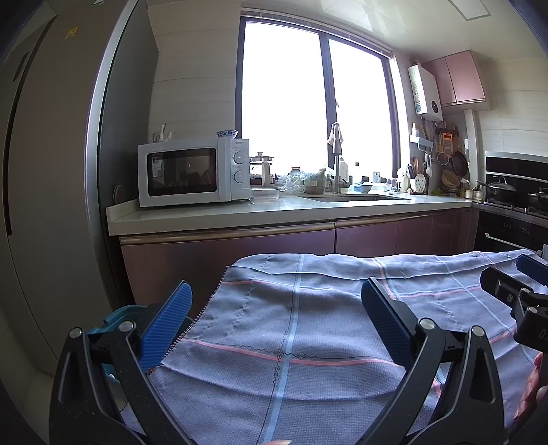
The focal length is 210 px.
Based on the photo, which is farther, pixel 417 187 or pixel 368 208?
pixel 417 187

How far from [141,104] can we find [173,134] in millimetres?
258

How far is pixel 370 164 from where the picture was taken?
1548 mm

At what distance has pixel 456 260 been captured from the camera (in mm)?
355

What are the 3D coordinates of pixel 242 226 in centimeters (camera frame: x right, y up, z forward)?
(-10.1, -1.4, 60.8)

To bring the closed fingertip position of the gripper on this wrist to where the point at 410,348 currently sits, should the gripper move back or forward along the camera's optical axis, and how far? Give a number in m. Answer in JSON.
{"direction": "back", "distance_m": 0.074}

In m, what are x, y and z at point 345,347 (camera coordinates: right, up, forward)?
(0.075, -0.138, 0.192)

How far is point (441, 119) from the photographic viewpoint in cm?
137.9

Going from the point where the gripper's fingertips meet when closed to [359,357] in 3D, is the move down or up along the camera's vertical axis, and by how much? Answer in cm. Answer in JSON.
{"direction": "down", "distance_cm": 10.7}

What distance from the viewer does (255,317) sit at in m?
0.26

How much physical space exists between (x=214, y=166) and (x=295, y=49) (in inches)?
48.11

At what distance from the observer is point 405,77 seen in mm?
1354

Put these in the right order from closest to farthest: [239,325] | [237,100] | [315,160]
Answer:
1. [239,325]
2. [237,100]
3. [315,160]

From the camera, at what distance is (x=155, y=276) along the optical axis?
21.57 inches

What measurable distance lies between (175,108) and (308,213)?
3.034ft

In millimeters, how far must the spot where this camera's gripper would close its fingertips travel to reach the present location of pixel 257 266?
277

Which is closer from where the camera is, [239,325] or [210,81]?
[239,325]

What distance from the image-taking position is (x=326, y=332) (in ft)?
0.74

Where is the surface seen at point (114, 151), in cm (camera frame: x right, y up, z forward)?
(-56.0, 24.2, 53.7)

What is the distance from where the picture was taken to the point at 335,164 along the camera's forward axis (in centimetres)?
119.3

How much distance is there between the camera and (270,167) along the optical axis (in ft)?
3.31

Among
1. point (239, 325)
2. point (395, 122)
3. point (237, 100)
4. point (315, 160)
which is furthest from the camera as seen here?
point (395, 122)

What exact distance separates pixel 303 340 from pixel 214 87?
4.079 ft

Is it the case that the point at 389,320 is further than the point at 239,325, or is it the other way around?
the point at 239,325

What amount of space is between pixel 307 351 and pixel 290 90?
1468 mm

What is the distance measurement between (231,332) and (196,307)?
1.495ft

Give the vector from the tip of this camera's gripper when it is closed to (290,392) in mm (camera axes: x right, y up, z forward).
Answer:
(12, -118, 11)
